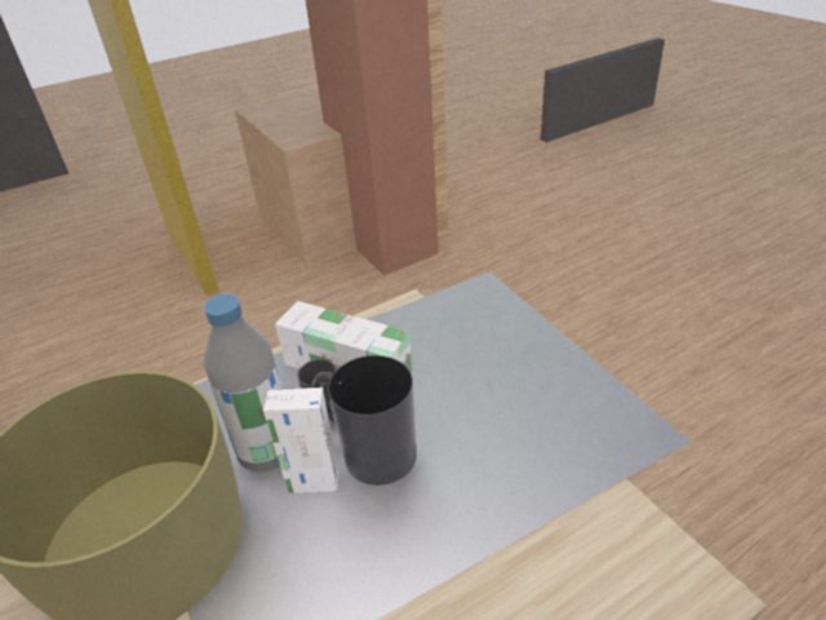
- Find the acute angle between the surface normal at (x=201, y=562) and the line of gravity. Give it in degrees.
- 85°
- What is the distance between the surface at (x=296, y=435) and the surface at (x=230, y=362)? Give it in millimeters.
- 87 millimeters
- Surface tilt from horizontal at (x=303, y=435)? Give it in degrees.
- 90°
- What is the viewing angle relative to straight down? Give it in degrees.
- 52°
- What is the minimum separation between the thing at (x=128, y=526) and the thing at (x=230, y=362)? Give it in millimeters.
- 14 millimeters
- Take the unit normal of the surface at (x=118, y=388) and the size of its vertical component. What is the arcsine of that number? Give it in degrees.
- 0°
